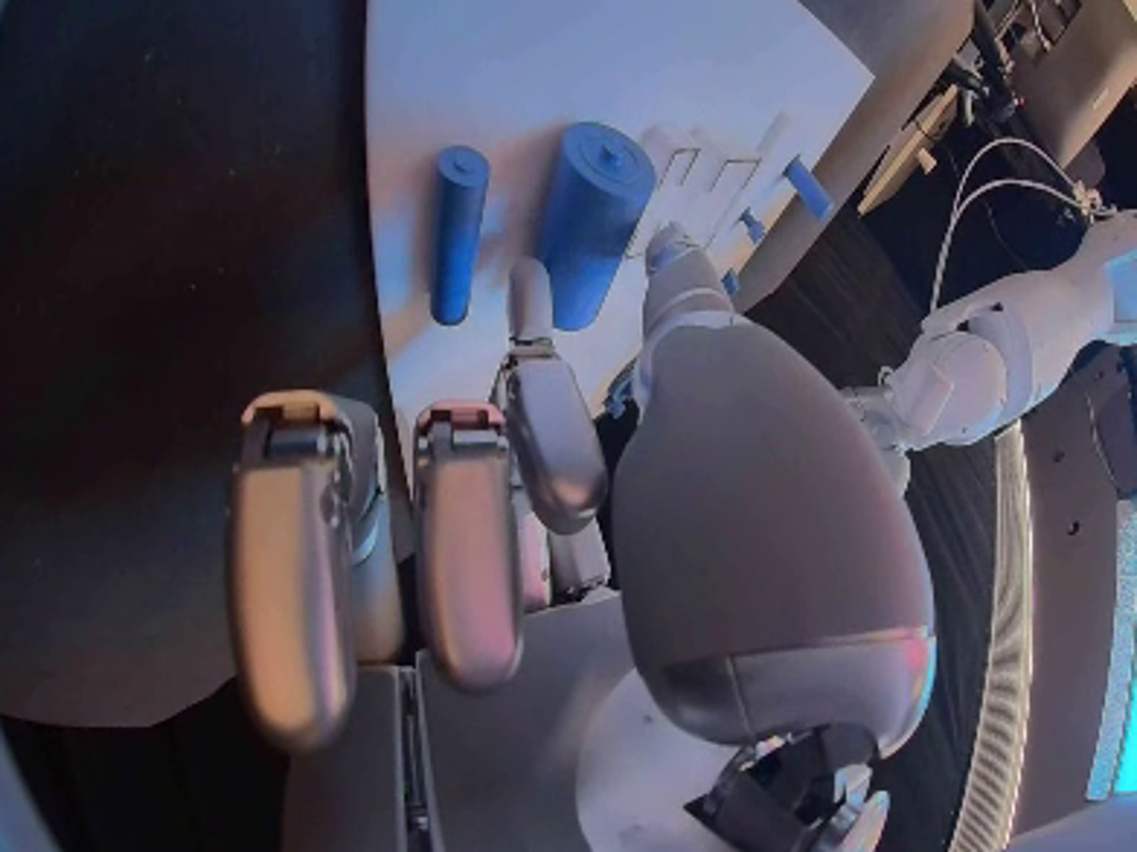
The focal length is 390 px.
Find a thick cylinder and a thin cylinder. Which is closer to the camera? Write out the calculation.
Thick cylinder: pixel (594, 219), depth ≈ 12.1 cm
Thin cylinder: pixel (455, 231), depth ≈ 9.9 cm
Comparison: 9.9 < 12.1
Closer to the camera: thin cylinder
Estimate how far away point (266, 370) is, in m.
0.10
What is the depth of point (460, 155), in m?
0.09
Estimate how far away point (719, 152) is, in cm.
16.8
